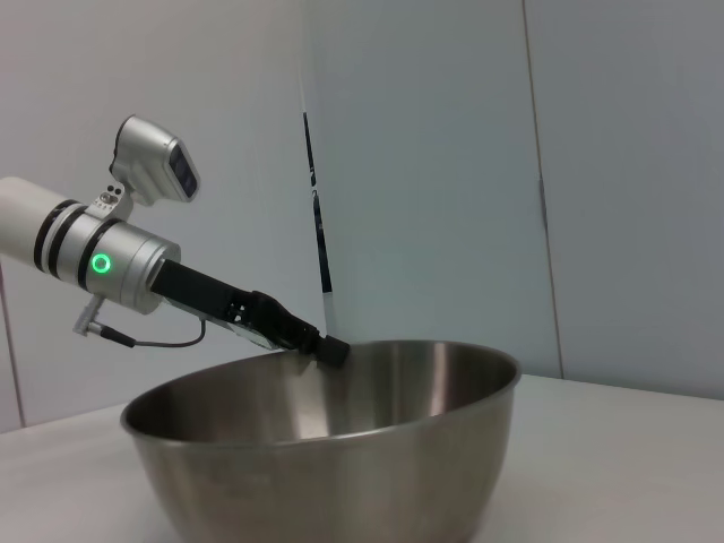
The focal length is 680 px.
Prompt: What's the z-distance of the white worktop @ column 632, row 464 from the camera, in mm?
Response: 470 mm

